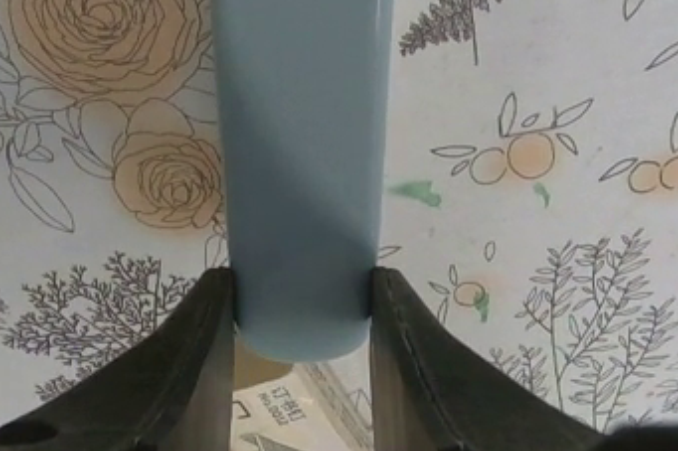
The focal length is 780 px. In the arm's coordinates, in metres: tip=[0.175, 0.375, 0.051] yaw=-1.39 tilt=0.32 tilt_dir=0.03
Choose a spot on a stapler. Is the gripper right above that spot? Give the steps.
Stapler: at (295, 36)
Spot straight below the gripper: (305, 283)
Gap right in the picture ≈ -0.002 m
Gap up in the picture ≈ 0.050 m
Picture right, in the arm's axes = (cos(yaw), sin(yaw)) = (cos(-1.39), sin(-1.39)) = (0.180, -0.984)
Picture up, in the arm's axes = (-sin(yaw), cos(yaw)) = (0.984, 0.180)
Move = gap right · picture right + gap up · picture up = -0.002 · (0.180, -0.984) + 0.050 · (0.984, 0.180) = (0.049, 0.011) m
Target = tip + move = (0.175, 0.375) + (0.049, 0.011) = (0.224, 0.386) m
Distance to move = √(0.049² + 0.011²) = 0.050 m
Lined up (within 0.02 m)? 0.050 ≥ 0.02, so no
